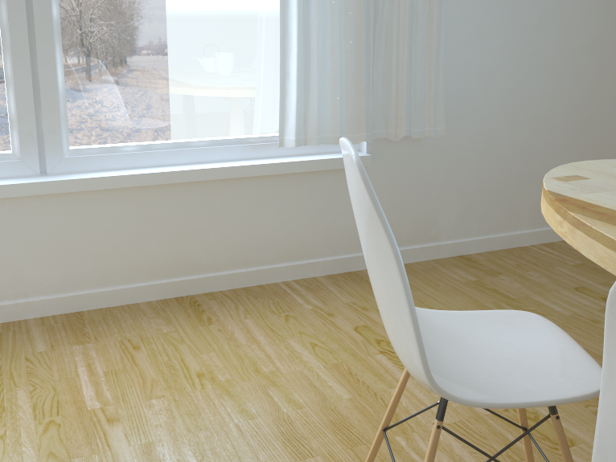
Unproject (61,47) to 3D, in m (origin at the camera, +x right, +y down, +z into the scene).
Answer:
(-0.92, -0.68, 2.59)

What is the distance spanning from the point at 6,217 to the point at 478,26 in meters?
2.18

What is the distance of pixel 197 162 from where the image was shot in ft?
9.54

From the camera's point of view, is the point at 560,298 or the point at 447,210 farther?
the point at 447,210

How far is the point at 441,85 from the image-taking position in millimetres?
3141

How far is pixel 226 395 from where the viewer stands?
220cm

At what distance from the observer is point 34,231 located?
265 centimetres

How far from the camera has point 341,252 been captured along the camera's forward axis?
3245 millimetres

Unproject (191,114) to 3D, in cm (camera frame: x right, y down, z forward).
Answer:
(-48, -48, 288)

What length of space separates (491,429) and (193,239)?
56.0 inches

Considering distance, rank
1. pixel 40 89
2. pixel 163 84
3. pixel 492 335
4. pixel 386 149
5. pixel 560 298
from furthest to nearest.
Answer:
pixel 386 149, pixel 560 298, pixel 163 84, pixel 40 89, pixel 492 335

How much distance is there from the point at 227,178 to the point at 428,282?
3.26 feet

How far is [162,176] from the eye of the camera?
2750mm

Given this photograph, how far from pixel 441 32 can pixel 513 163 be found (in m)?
0.81

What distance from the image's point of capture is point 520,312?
1.64 meters

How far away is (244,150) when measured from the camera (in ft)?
9.78

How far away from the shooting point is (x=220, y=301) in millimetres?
2917

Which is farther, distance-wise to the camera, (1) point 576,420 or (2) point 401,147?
(2) point 401,147

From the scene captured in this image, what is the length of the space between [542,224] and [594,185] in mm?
2009

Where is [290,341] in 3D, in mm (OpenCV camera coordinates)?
(-63, 397, 2569)

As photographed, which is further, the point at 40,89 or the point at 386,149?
the point at 386,149

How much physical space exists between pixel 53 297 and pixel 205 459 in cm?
117

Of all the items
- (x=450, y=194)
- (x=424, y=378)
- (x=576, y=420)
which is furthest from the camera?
(x=450, y=194)
